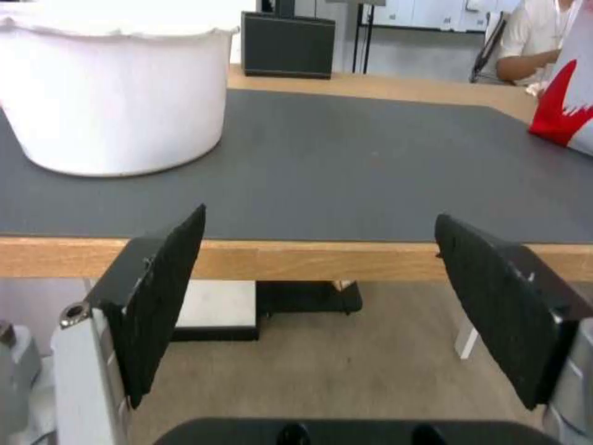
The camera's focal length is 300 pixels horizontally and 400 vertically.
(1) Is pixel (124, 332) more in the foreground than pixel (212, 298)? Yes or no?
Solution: Yes.
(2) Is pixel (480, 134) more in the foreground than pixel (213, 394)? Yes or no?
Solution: Yes.
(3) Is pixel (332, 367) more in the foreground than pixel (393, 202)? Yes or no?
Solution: No.
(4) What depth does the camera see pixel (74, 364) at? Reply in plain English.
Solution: Roughly 2.7 inches.
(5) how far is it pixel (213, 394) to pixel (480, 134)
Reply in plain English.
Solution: Just about 37.2 inches.
